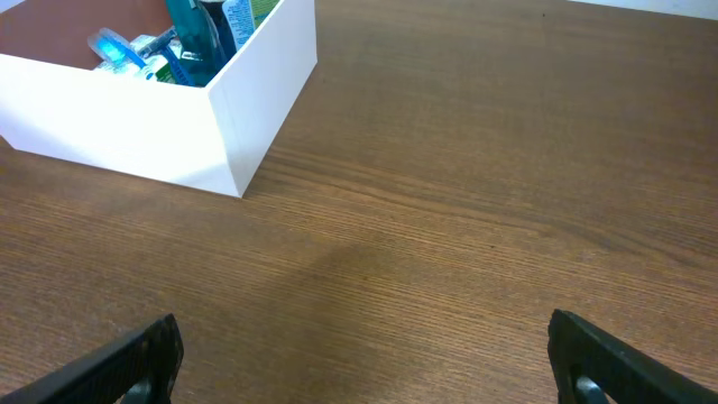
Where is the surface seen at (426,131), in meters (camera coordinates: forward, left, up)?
(0.319, -0.062, 0.060)

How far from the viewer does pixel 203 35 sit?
0.944ft

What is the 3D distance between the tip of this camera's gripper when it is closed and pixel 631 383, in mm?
58

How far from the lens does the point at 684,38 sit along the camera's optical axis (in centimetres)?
44.7

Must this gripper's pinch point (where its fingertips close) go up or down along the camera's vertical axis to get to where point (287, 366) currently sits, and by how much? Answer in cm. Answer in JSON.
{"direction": "down", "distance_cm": 5.5}

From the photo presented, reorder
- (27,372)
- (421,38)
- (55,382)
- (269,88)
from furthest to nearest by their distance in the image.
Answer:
(421,38)
(269,88)
(27,372)
(55,382)

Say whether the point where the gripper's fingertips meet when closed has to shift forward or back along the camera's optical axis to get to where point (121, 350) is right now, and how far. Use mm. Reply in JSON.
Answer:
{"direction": "back", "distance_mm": 19}

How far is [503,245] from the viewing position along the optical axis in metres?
0.249

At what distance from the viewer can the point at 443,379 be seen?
0.195m

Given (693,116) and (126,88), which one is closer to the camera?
(126,88)

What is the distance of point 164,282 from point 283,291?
0.242 ft

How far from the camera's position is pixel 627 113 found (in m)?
0.347

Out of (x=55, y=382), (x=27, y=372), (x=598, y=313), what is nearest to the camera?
(x=55, y=382)

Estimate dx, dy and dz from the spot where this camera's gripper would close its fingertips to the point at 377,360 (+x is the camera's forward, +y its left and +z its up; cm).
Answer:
(10.5, -1.2, -5.3)

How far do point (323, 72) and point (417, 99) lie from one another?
0.330 ft

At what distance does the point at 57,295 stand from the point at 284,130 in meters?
0.192

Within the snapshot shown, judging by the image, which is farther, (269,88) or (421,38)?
(421,38)

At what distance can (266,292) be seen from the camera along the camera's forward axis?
0.222 metres

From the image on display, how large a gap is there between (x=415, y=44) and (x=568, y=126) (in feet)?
0.610

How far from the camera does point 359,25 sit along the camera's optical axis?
1.429 feet

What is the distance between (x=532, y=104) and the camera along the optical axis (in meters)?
0.349

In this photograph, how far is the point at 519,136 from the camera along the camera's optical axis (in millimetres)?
320

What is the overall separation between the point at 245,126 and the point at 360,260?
118 millimetres

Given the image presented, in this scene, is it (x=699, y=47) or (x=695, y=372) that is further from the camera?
(x=699, y=47)

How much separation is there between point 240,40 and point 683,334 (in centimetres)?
35.6

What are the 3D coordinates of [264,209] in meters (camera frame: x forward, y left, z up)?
(0.261, 0.065, -0.006)

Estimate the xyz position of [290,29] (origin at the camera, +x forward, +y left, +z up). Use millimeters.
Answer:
(284, 52, 134)
